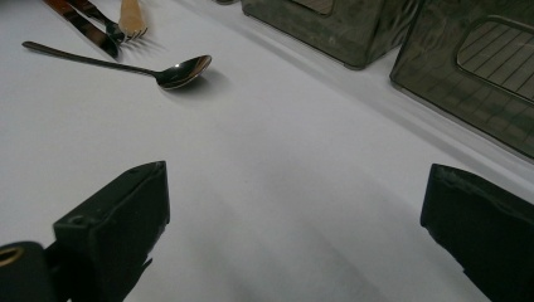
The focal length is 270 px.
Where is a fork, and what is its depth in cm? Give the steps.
Location: (132, 25)
Edge pixels: (118, 23), (141, 15)
Size in the image = √((141 − 118)² + (23 − 15)²) = 24 px
Actual size ≈ 2.1 cm
Depth = focal length × actual size ÷ size in the image = 270 × 2.1 ÷ 24 = 23.6 cm
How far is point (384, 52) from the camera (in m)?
0.227
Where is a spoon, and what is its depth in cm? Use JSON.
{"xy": [176, 76], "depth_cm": 19.6}
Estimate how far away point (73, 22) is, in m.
0.263
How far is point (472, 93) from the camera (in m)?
0.164
